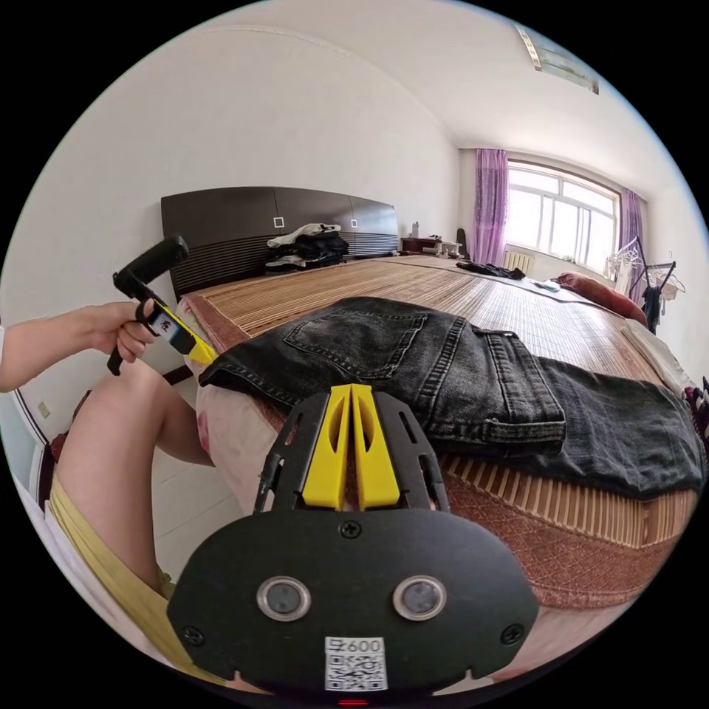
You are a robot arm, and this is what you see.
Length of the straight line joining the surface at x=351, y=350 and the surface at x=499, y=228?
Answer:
528 centimeters
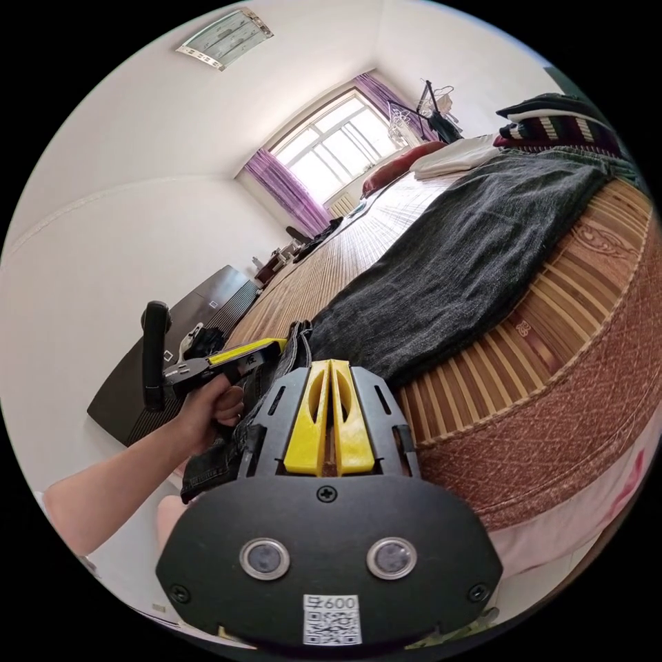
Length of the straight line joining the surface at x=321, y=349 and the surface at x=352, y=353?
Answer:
9 centimeters
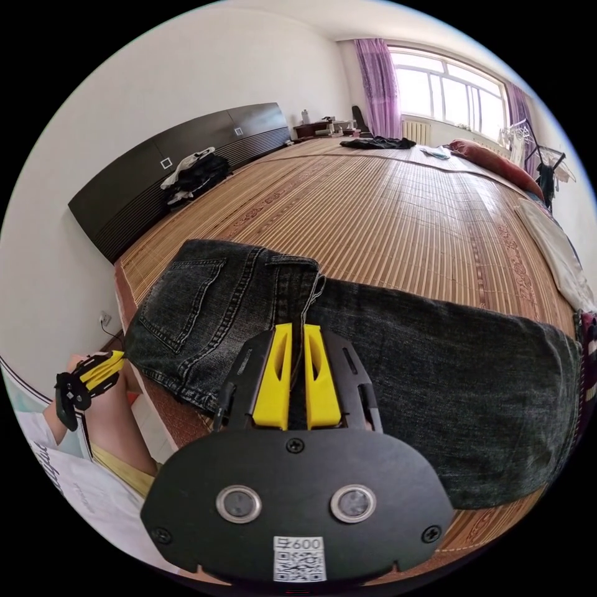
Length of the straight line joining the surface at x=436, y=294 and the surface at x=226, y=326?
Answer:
38 centimeters
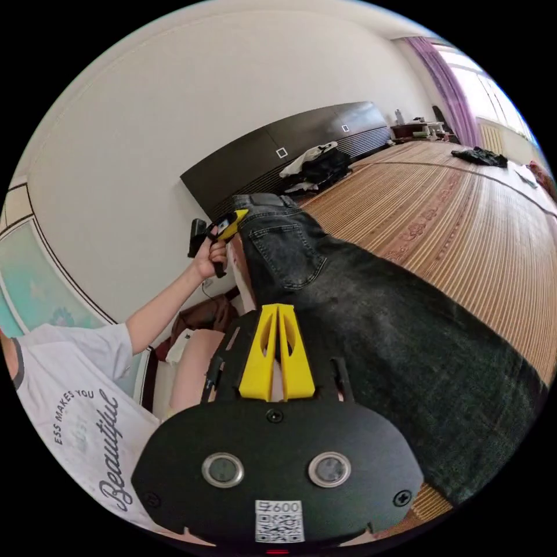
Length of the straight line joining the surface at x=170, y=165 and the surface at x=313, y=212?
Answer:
151 centimeters
